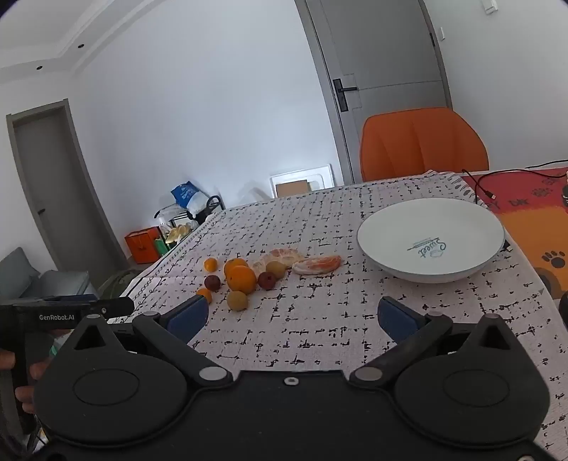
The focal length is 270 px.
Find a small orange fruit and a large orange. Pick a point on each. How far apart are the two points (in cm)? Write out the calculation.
Small orange fruit: at (241, 279), depth ≈ 35.4 cm
Large orange: at (235, 261), depth ≈ 40.0 cm
Gap in the image plane ≈ 2.6 cm
Depth gap = 40.0 − 35.4 = 4.6 cm
Total distance = √(gap in the image plane² + depth gap²) = √(2.6² + 4.6²) = 5.3 cm
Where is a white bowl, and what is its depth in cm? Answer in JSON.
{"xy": [425, 240], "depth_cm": 35.2}
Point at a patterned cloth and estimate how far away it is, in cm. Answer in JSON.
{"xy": [320, 322], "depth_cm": 28.0}
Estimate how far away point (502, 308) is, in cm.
20.5
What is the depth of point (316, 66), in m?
1.539
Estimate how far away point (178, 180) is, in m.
2.161
